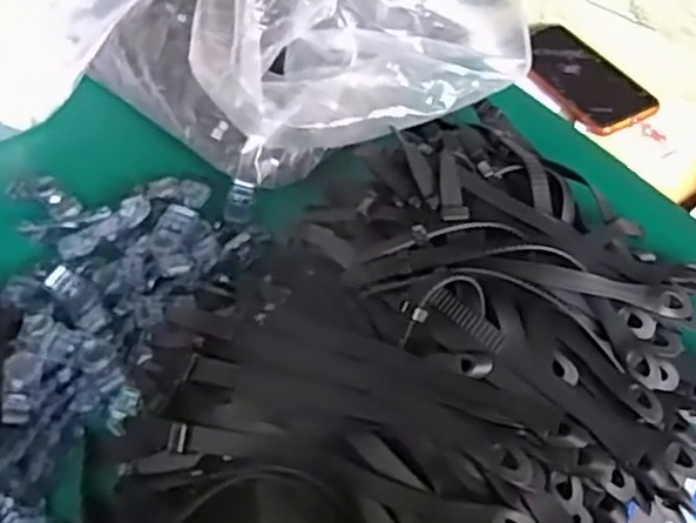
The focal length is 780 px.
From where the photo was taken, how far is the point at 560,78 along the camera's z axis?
71.8 cm

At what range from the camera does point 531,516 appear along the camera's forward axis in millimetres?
379

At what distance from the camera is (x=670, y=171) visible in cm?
67.9

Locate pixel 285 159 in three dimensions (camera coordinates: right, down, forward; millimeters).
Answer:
(-41, -72, 562)

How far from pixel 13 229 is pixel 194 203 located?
0.403ft

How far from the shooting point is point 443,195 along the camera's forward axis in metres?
0.461

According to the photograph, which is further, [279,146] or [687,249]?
[279,146]

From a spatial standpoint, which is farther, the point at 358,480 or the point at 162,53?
the point at 162,53

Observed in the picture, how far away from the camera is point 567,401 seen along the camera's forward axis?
1.336ft

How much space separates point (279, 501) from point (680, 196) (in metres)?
0.522

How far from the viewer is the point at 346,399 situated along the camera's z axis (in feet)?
1.338

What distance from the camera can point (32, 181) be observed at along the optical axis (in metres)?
0.624

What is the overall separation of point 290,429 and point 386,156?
0.597ft

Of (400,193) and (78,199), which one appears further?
(78,199)

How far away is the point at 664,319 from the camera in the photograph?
438 millimetres

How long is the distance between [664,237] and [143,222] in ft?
1.160

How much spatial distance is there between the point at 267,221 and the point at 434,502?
25.7 centimetres

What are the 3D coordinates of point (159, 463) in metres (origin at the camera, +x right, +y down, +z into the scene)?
(-0.092, 0.102, 0.433)

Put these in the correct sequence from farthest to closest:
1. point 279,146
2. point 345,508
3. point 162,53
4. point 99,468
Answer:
point 162,53 > point 279,146 > point 99,468 > point 345,508

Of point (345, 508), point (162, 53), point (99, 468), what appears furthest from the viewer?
point (162, 53)

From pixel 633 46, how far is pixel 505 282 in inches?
17.61

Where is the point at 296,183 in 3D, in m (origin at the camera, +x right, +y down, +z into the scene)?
(-0.034, -0.056, 0.580)

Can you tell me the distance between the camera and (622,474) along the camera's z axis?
1.284 ft
